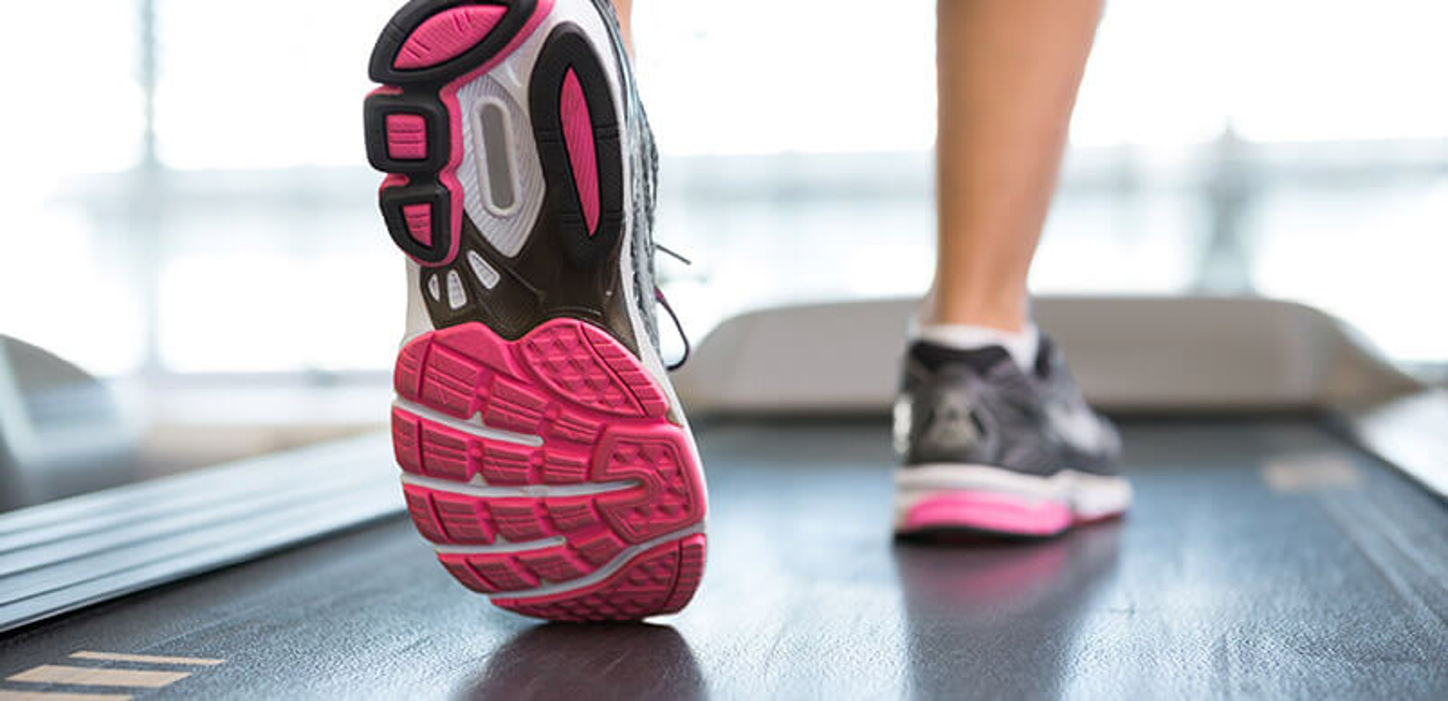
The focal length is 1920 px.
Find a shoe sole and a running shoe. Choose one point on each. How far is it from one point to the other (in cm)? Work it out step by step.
Shoe sole: pixel (1003, 500), depth ≈ 97.6 cm
Running shoe: pixel (999, 446), depth ≈ 98.3 cm
Difference across the image ≈ 2.7 cm
Depth difference = 98.3 - 97.6 = 0.7 cm
Straight-line distance = √(difference across the image² + depth difference²) = √(2.7² + 0.7²) = 2.8 cm
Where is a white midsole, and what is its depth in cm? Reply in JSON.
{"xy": [1012, 485], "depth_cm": 98.1}
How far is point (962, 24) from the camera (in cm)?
98.7
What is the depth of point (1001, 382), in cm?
100.0
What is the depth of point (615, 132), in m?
0.748
